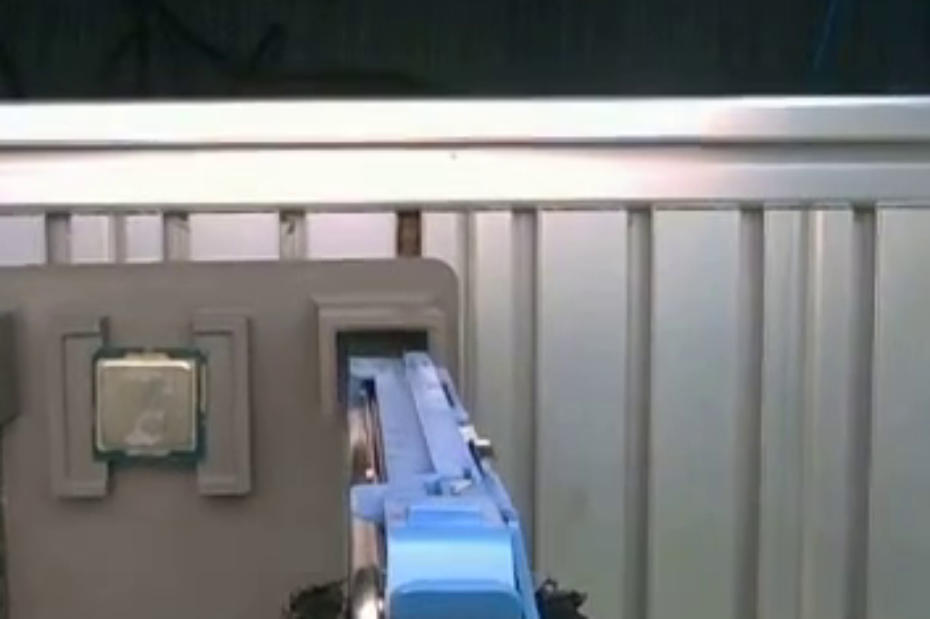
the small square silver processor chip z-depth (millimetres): 337
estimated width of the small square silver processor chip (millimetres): 34
